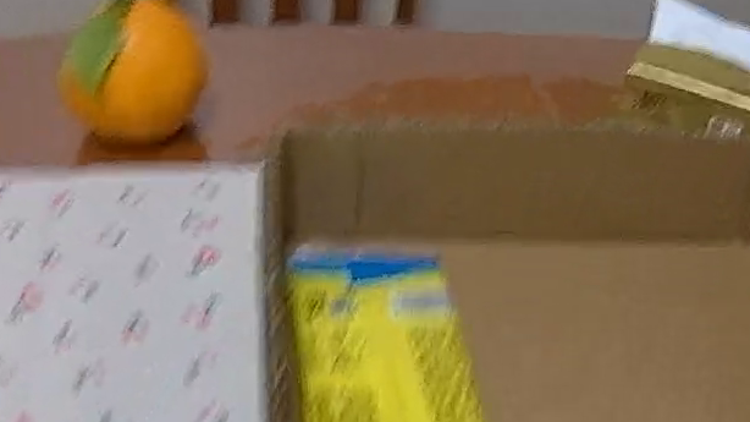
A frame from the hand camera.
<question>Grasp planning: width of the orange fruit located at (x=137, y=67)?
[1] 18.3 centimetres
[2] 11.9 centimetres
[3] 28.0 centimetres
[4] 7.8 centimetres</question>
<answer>[4] 7.8 centimetres</answer>
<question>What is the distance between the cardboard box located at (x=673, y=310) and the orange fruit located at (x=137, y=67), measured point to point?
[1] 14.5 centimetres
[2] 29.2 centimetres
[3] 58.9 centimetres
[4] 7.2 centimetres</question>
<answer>[2] 29.2 centimetres</answer>
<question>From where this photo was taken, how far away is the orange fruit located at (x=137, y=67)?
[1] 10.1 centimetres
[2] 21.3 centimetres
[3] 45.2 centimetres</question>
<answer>[3] 45.2 centimetres</answer>
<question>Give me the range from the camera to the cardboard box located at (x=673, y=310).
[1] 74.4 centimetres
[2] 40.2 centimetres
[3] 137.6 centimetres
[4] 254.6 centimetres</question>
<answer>[2] 40.2 centimetres</answer>
